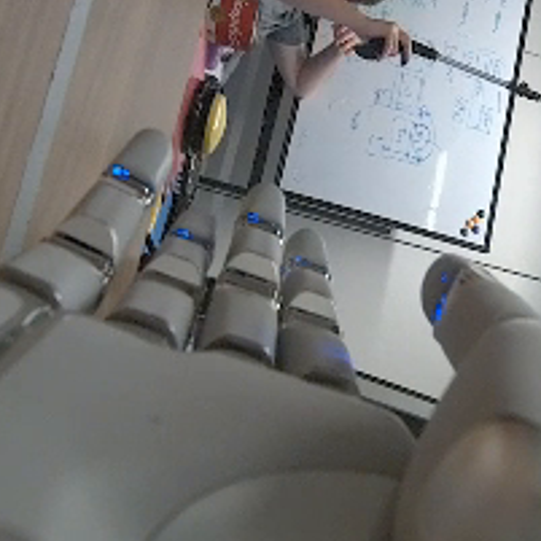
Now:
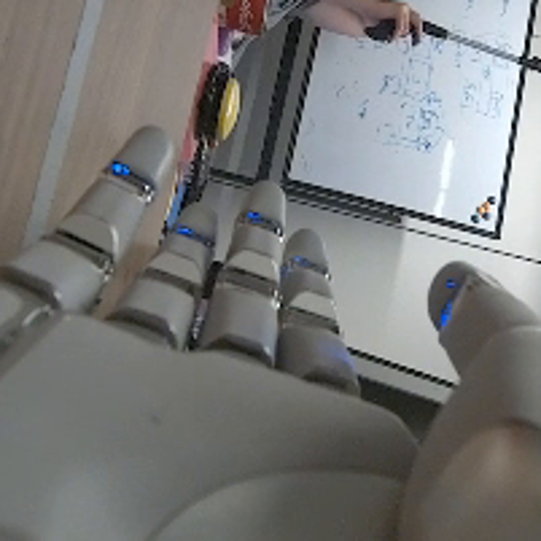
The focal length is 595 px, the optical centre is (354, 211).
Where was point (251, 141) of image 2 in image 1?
[242, 152]
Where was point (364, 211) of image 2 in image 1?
[353, 222]
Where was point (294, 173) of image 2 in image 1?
[286, 184]
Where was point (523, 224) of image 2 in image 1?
[512, 238]
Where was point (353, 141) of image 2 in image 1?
[345, 153]
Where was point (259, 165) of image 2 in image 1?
[252, 174]
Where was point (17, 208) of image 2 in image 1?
out of view
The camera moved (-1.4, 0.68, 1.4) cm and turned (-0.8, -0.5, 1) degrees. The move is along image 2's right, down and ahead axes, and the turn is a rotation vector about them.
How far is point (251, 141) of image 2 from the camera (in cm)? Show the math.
In image 1: (242, 152)
Lens distortion: small, but non-square pixels can throw off triangulation
Depth ≈ 205.6 cm
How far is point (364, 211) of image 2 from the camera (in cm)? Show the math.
In image 1: (353, 222)
Lens distortion: small
With the camera's turn undone = (353, 222) rotated by (0.8, 0.5, -1) degrees = (358, 214)
Shift in x = 358 - 364 = -6 px, too small to triangulate
Depth ≈ 214.1 cm
